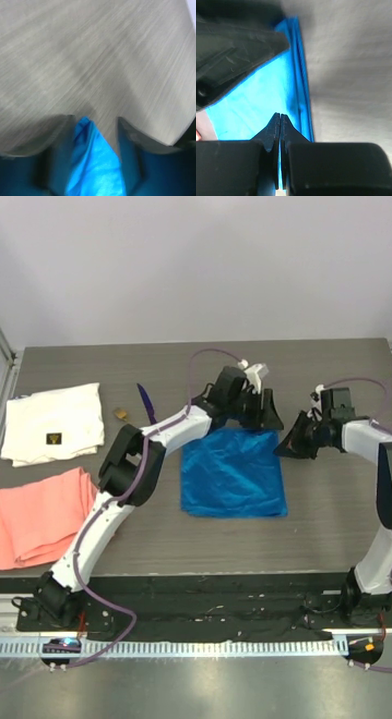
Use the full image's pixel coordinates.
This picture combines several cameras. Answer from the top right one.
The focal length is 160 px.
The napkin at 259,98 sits 20 centimeters from the camera.
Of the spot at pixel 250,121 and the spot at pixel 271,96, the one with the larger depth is the spot at pixel 250,121.
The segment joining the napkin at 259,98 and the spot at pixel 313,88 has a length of 8 centimeters.
